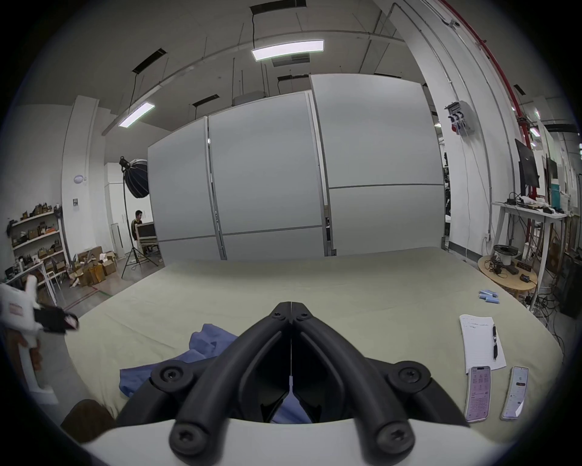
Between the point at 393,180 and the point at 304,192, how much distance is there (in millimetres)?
772

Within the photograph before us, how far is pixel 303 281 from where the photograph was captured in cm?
78.4

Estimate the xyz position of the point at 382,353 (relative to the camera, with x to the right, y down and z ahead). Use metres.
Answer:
(0.233, 0.305, 0.329)

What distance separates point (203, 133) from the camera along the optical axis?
137.7 cm

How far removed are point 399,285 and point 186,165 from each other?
1.971 meters

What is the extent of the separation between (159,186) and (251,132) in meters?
1.249

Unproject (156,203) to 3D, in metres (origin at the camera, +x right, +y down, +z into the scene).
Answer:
(-1.589, -0.352, 1.621)

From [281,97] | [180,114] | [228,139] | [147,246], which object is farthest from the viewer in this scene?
[180,114]

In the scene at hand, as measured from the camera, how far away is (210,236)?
1591mm

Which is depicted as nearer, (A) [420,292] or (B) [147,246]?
(A) [420,292]

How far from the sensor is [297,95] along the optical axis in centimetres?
120.7

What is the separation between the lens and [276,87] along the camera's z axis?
17.109 feet

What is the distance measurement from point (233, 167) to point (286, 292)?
121.7 centimetres

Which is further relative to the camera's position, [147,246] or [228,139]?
[147,246]

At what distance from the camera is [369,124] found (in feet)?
3.859

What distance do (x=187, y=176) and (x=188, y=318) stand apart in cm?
147.9

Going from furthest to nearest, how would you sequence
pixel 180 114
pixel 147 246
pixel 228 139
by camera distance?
1. pixel 180 114
2. pixel 147 246
3. pixel 228 139

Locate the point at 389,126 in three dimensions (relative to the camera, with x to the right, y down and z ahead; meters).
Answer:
(0.859, -0.926, 1.149)

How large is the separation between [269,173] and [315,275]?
3.146 feet

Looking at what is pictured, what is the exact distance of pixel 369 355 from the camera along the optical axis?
1.102 ft

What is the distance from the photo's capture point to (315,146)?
1294mm

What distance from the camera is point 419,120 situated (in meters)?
1.080

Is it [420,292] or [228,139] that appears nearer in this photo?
[420,292]
